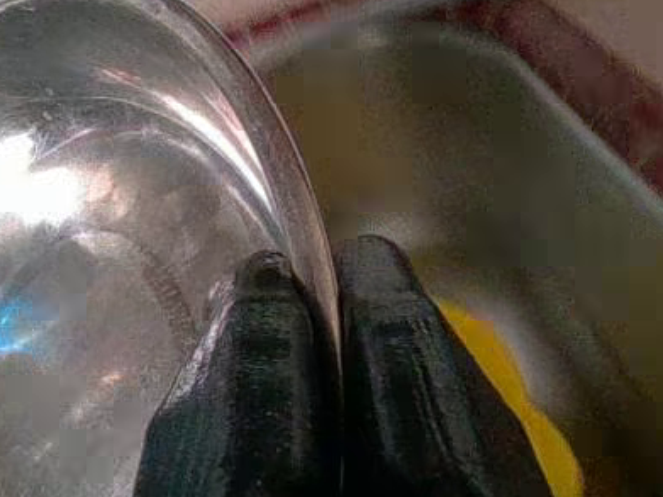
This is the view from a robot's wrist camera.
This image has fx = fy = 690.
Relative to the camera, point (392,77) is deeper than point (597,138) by 7.5 cm.
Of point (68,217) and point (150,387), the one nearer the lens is point (150,387).
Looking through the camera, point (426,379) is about 6.7 cm away.
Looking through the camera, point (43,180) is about 15.7 cm away.
